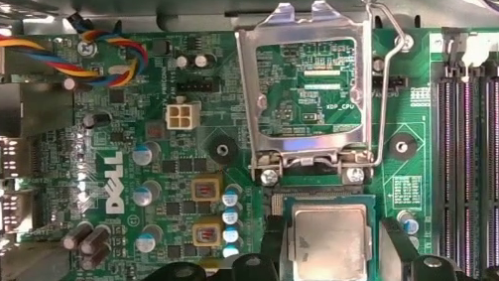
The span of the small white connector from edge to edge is 1.3 centimetres.
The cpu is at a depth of 15.7 centimetres.
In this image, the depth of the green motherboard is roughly 16.2 centimetres.
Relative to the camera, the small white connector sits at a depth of 15.1 centimetres.
